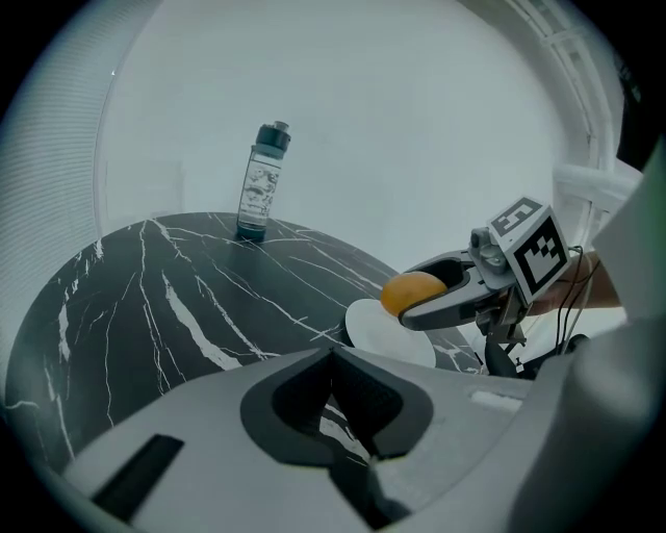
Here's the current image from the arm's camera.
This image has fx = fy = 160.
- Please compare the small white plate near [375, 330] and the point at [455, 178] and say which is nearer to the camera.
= small white plate near [375, 330]
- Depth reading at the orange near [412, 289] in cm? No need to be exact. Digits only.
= 17
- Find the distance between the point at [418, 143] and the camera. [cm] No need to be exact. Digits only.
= 53
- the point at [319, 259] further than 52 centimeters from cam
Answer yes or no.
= No.
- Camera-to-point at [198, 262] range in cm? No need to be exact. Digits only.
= 20
